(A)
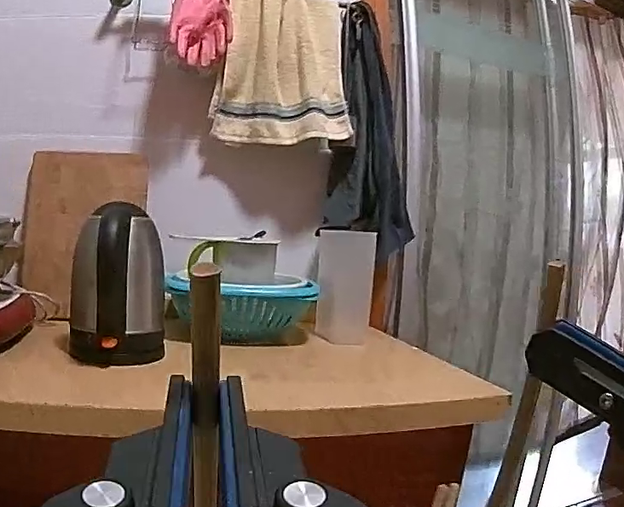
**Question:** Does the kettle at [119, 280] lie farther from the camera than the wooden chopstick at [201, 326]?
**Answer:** Yes.

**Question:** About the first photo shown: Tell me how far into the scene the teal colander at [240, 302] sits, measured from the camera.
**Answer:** 0.878 meters.

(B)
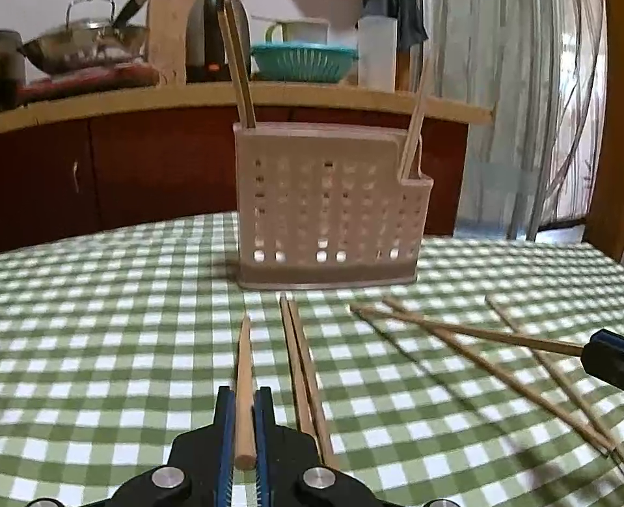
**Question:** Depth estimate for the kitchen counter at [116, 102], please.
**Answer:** 0.614 meters.

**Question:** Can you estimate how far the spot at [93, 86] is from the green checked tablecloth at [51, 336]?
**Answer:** 0.638 meters.

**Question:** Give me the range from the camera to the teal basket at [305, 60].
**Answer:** 0.922 meters.

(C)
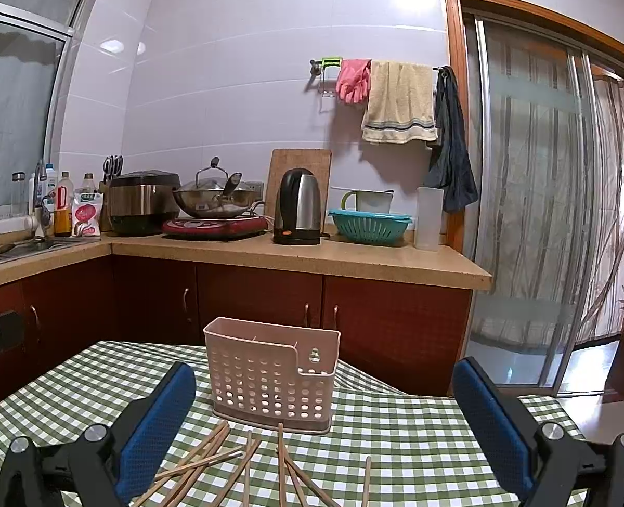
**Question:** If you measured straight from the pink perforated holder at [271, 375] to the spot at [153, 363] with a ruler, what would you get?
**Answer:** 0.325 meters.

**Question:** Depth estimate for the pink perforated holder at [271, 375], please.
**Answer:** 0.404 meters.

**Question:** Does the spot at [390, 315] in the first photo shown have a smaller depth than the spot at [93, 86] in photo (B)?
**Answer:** No.

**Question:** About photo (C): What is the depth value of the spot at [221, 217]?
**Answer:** 1.058 meters.

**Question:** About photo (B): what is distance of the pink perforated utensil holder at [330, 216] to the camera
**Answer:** 0.356 meters.

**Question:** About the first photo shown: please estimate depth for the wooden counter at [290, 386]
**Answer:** 0.693 meters.

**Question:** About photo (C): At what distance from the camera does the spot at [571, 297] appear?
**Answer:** 1.257 meters.

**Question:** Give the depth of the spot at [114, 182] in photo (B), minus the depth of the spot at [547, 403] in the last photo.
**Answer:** 0.244 meters.

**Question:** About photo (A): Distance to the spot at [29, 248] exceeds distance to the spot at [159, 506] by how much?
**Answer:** 0.903 meters.

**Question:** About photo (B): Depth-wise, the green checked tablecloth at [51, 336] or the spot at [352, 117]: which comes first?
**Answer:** The green checked tablecloth at [51, 336].

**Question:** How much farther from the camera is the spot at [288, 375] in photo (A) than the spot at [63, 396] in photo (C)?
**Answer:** 0.359 meters.

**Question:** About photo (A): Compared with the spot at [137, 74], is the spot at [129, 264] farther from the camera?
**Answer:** No.

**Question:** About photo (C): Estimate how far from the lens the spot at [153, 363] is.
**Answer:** 0.570 meters.

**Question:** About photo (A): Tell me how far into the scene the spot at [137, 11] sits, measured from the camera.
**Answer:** 1.065 meters.

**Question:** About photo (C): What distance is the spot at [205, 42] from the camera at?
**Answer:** 1.344 meters.

